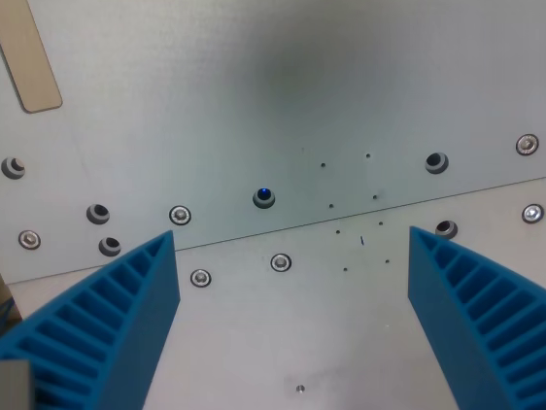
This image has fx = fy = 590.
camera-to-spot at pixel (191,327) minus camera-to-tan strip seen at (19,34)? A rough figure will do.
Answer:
9 centimeters.
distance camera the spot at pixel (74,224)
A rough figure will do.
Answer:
48 centimeters.
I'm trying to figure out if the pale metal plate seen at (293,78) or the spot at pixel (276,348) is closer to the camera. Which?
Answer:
The pale metal plate seen at (293,78).
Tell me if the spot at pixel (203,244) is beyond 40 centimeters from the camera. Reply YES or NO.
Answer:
YES.
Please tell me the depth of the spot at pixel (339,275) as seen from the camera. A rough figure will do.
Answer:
50 centimeters.
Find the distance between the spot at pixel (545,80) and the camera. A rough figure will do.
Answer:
44 centimeters.
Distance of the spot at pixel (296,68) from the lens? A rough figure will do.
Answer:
43 centimeters.
